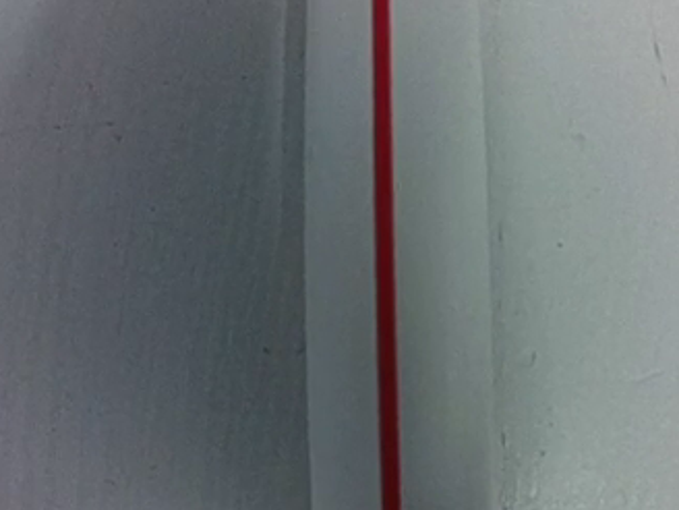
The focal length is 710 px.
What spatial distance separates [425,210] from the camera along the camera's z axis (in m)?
0.084

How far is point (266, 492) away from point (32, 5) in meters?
0.093

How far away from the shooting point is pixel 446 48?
0.087 meters

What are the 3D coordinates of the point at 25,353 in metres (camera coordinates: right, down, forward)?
(-0.052, 0.016, 0.108)

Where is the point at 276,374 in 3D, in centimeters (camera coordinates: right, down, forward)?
(-1.0, 1.9, 11.0)

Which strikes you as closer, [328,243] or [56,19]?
[328,243]

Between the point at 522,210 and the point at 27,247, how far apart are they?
3.25 inches

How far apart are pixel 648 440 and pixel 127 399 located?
8.8 cm

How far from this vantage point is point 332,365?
0.279 feet

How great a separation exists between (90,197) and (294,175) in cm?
3.4

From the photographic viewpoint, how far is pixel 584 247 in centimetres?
11.4

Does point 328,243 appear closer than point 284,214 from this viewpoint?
Yes

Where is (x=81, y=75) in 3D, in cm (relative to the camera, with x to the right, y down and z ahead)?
(-4.5, -3.1, 11.3)

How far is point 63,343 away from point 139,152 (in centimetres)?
3.3

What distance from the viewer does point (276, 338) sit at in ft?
0.362

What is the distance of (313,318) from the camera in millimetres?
88

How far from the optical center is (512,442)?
0.110m

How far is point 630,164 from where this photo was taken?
0.380 feet

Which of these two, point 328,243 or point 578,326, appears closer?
point 328,243

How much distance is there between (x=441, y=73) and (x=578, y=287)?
0.047 m

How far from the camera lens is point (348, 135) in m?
0.086
